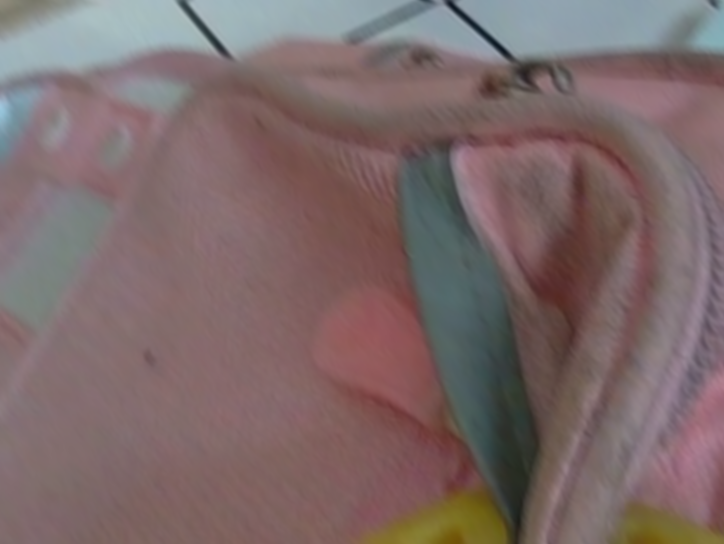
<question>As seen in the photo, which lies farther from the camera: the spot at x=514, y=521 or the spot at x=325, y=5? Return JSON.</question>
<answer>{"estimate": "spot at x=325, y=5"}</answer>
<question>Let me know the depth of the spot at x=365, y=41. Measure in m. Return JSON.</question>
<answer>{"estimate_m": 0.422}</answer>
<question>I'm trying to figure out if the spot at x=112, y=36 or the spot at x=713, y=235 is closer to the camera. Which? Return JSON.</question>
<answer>{"estimate": "spot at x=713, y=235"}</answer>
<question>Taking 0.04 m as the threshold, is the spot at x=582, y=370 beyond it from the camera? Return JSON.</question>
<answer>{"estimate": true}</answer>
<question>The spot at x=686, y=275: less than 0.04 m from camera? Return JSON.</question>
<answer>{"estimate": false}</answer>
